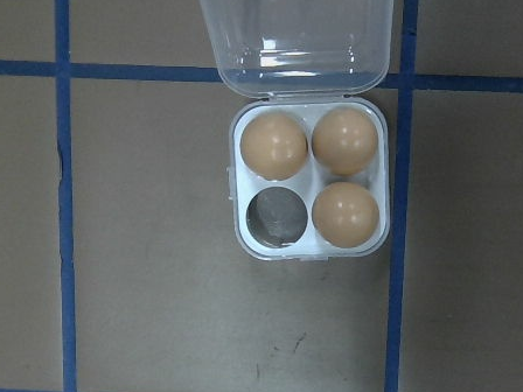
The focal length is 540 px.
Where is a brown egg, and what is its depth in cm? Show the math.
Pixel: (344, 209)
Opposite edges: (322, 191), (369, 238)
Span in pixels = sqrt((369 - 322)**2 + (238 - 191)**2) = 66 px
Physical span ~ 4.1 cm
Distance from the camera = focal length * physical span / span in pixels = 540 * 4.1 / 66 = 33.5 cm
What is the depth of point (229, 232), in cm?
38.8
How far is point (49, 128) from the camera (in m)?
0.38
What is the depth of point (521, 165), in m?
0.38
